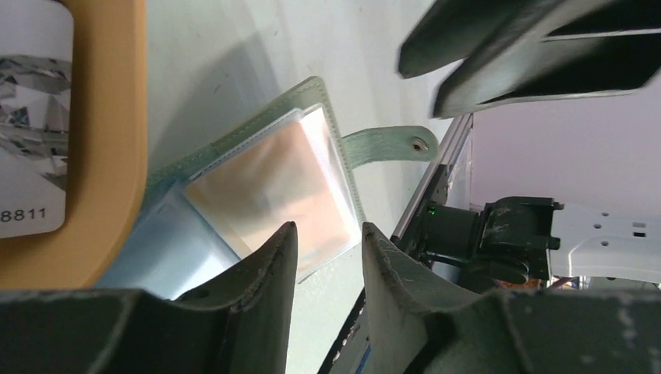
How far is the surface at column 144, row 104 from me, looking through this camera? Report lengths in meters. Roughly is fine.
0.08 meters

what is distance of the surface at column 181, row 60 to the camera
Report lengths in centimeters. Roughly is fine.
13 centimeters

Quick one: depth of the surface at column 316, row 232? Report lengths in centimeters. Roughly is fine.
18 centimeters

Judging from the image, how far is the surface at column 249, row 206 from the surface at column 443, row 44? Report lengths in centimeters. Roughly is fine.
10 centimeters

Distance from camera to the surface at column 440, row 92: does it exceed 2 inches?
yes

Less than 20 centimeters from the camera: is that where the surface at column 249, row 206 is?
yes

